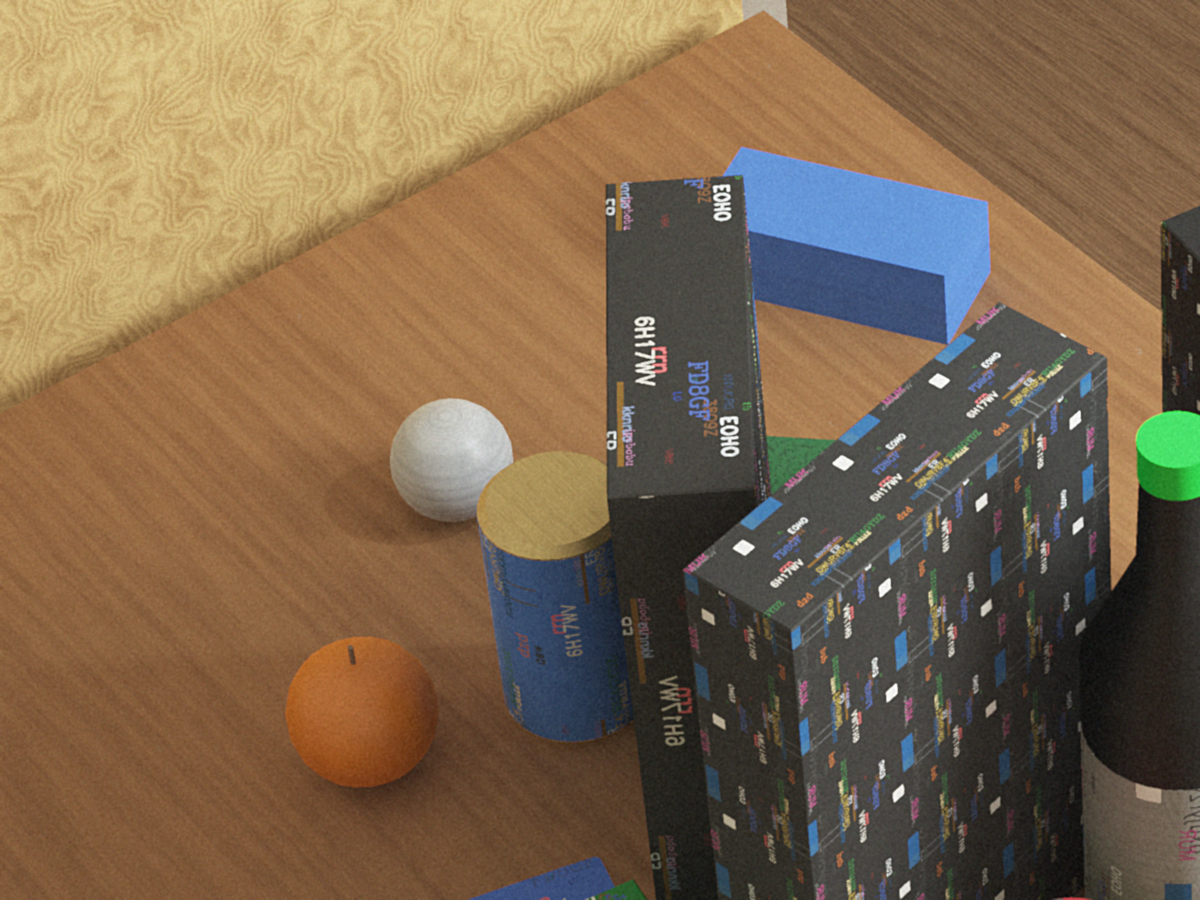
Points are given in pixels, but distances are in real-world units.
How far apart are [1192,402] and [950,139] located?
1889mm

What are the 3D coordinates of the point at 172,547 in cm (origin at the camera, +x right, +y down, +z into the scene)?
(-19.9, 4.5, 215.0)

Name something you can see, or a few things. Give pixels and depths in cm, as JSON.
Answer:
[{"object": "box", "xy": [677, 470], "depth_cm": 176.6}, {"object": "ball", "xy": [448, 458], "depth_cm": 210.6}]

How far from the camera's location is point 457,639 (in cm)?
209.0

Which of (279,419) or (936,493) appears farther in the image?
(279,419)

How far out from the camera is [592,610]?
6.494 ft

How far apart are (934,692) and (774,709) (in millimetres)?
89

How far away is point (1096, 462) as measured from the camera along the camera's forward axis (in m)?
1.796

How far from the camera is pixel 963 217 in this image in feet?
7.225

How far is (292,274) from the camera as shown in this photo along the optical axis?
7.492ft

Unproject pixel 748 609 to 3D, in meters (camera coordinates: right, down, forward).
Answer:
(0.054, 0.058, 1.686)

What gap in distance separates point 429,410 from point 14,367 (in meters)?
0.257

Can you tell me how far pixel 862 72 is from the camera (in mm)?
3834

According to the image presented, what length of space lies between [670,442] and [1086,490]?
0.540 ft

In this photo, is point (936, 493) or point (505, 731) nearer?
point (936, 493)

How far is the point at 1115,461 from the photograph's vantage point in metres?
2.136

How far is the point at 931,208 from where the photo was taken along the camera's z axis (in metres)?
2.209
